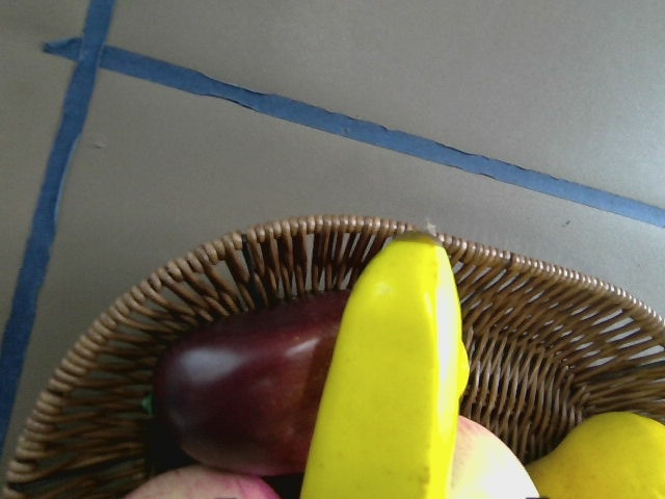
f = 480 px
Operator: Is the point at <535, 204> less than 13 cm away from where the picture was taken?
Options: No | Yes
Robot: No
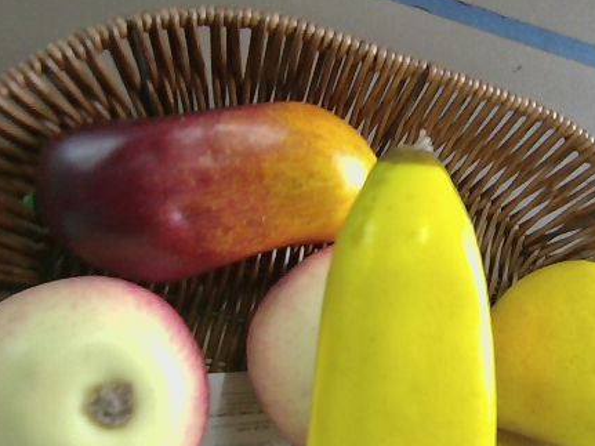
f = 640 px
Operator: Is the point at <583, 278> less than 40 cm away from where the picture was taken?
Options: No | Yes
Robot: Yes
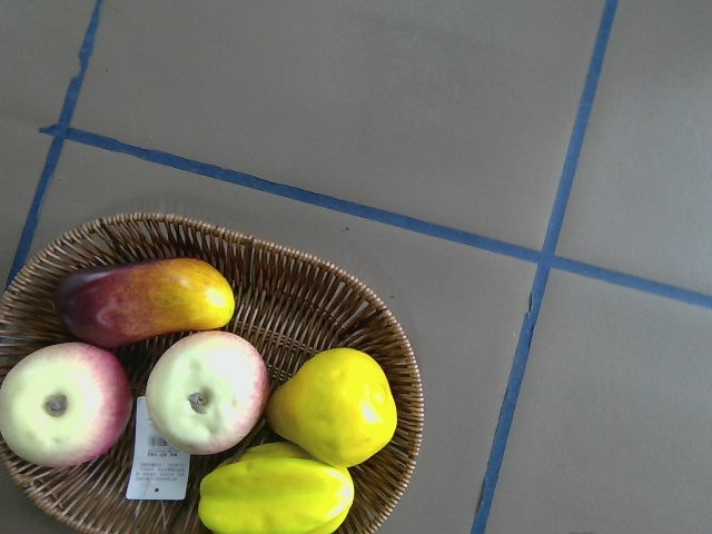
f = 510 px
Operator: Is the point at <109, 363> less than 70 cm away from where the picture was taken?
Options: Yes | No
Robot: Yes
